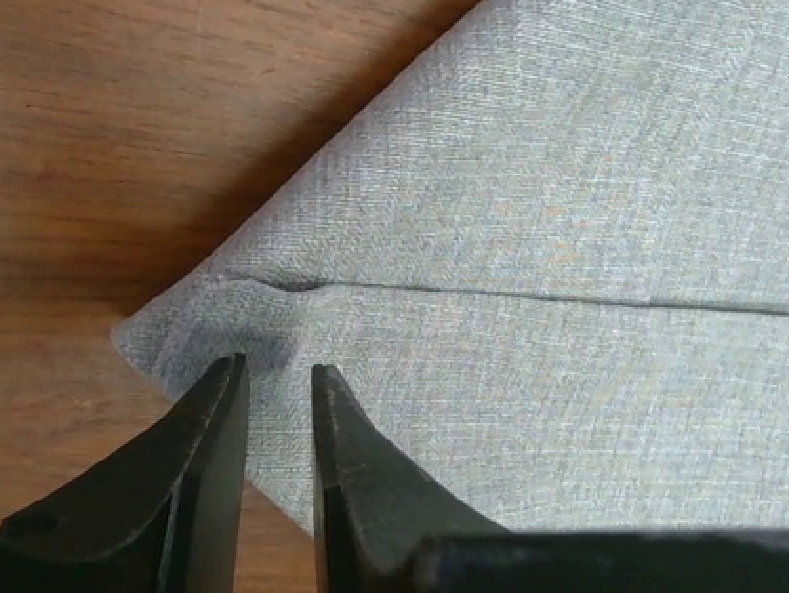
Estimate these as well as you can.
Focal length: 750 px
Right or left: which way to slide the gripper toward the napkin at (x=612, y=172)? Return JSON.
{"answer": "right"}
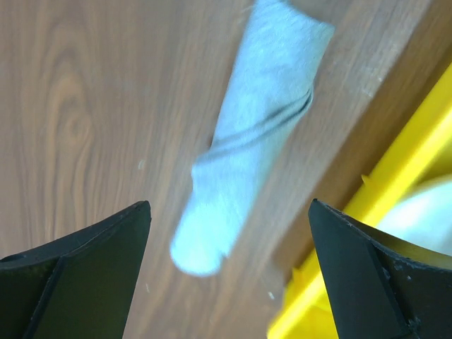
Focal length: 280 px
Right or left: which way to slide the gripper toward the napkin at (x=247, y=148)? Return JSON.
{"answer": "right"}
